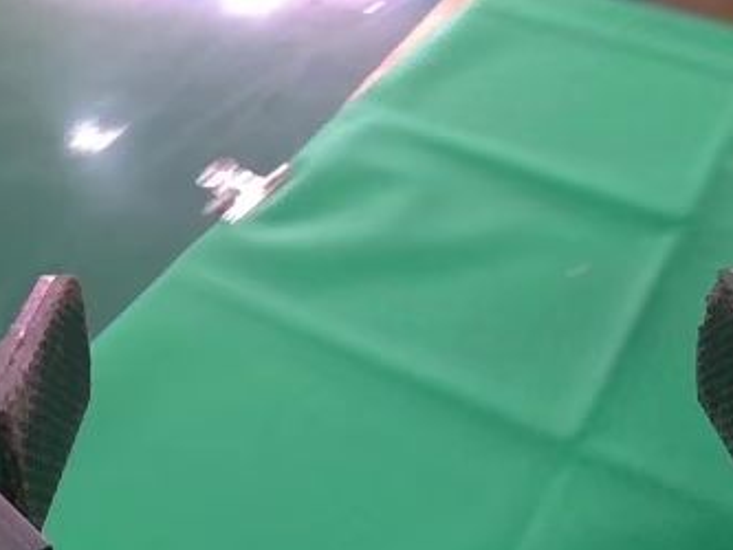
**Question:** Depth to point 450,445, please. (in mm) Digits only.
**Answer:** 622

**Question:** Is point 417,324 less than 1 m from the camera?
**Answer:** yes

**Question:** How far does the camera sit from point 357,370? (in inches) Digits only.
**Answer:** 25.9

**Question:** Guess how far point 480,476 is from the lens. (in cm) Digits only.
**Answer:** 60.7

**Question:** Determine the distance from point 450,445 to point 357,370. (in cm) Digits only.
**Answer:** 8.3

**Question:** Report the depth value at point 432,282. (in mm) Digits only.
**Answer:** 730

